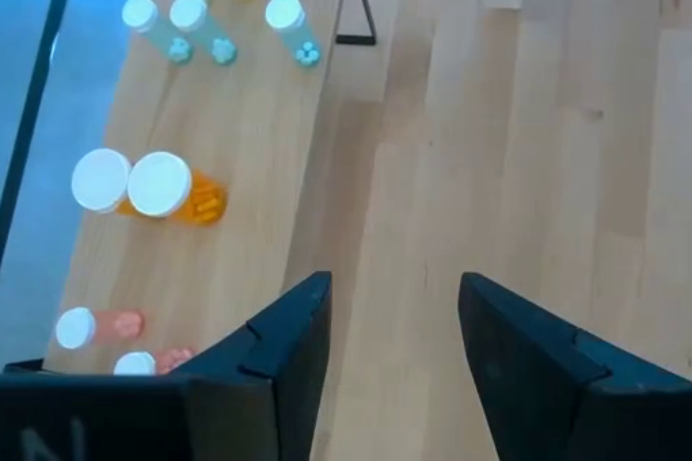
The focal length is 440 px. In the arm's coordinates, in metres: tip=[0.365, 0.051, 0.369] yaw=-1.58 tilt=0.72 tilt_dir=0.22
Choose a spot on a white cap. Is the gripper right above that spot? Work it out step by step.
White cap: pixel (101, 174)
Going straight down, the gripper lands at: (438, 362)
Gap right in the picture ~ -0.224 m
Gap up in the picture ~ 0.120 m
Picture right, in the arm's axes = (cos(yaw), sin(yaw)) = (cos(-1.58), sin(-1.58)) = (-0.009, -1.000)
Picture up, in the arm's axes = (-sin(yaw), cos(yaw)) = (1.000, -0.009)
Move = gap right * picture right + gap up * picture up = -0.224 * (-0.009, -1.000) + 0.120 * (1.000, -0.009) = (0.122, 0.223) m
Goal = tip + move = (0.365, 0.051) + (0.122, 0.223) = (0.487, 0.274) m
Length of the move = sqrt(0.122**2 + 0.223**2) = 0.254 m
Lined up (within 0.02 m)? 0.254 >= 0.02, so no
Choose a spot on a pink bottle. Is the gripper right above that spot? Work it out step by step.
Pink bottle: pixel (88, 326)
Going straight down, the gripper lands at: (438, 362)
Gap right in the picture ~ -0.231 m
Gap up in the picture ~ 0.017 m
Picture right, in the arm's axes = (cos(yaw), sin(yaw)) = (cos(-1.58), sin(-1.58)) = (-0.009, -1.000)
Picture up, in the arm's axes = (-sin(yaw), cos(yaw)) = (1.000, -0.009)
Move = gap right * picture right + gap up * picture up = -0.231 * (-0.009, -1.000) + 0.017 * (1.000, -0.009) = (0.019, 0.231) m
Goal = tip + move = (0.365, 0.051) + (0.019, 0.231) = (0.384, 0.282) m
Length of the move = sqrt(0.019**2 + 0.231**2) = 0.232 m
Lined up (within 0.02 m)? 0.232 >= 0.02, so no
